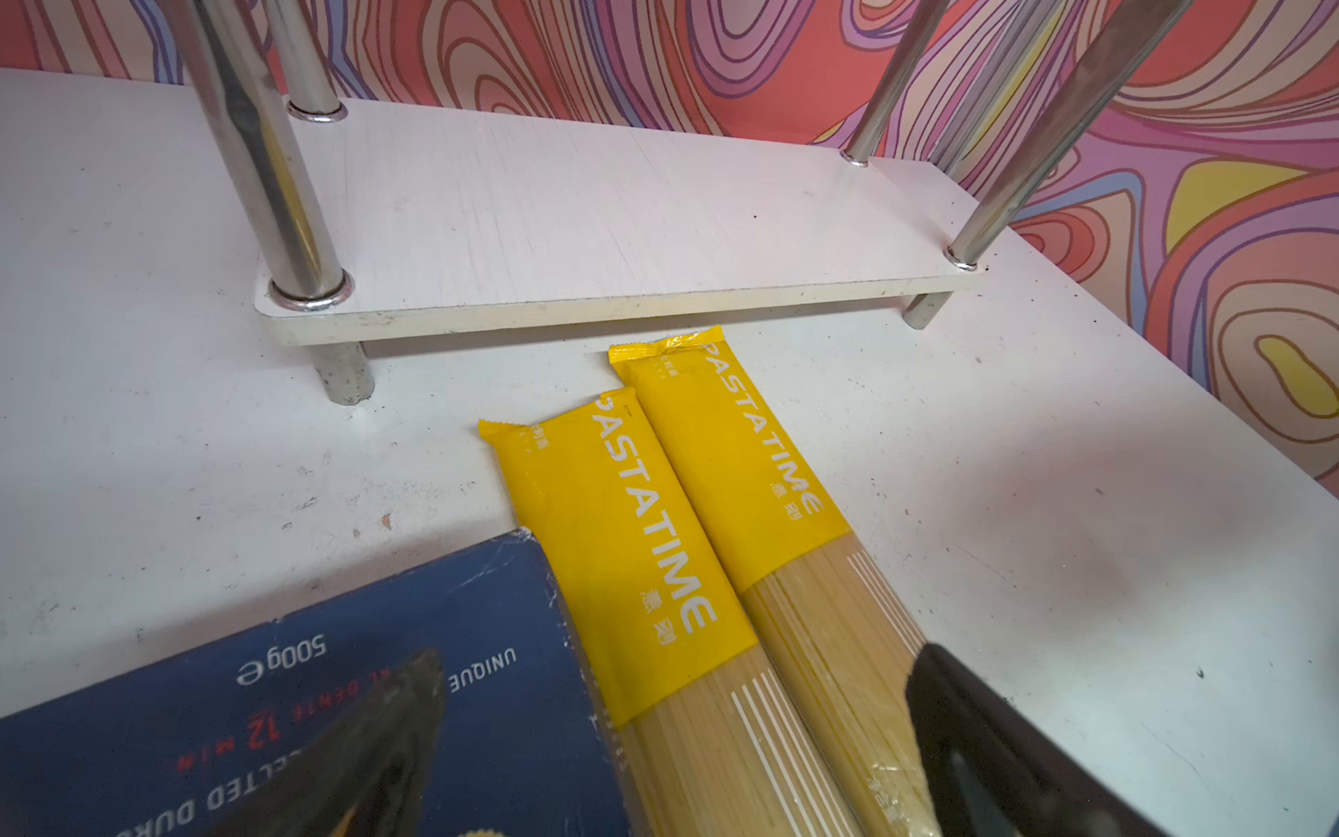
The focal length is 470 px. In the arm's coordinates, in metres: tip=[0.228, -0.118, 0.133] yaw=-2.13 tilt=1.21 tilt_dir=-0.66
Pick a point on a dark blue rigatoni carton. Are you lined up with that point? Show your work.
Dark blue rigatoni carton: at (141, 757)
Spot straight below the gripper: (619, 735)
Gap right in the image ≈ -0.111 m
Gap up in the image ≈ -0.008 m
Image right, in the arm's axes = (cos(yaw), sin(yaw)) = (cos(-2.13), sin(-2.13)) = (-0.531, -0.848)
Image up, in the arm's axes = (-sin(yaw), cos(yaw)) = (0.848, -0.531)
Move = gap right × image right + gap up × image up = -0.111 × (-0.531, -0.848) + (-0.008) × (0.848, -0.531) = (0.052, 0.098) m
Target = tip + move = (0.228, -0.118) + (0.052, 0.098) = (0.280, -0.020) m
Distance to move = √(0.052² + 0.098²) = 0.111 m
Lined up (within 0.02 m)? 0.111 ≥ 0.02, so no
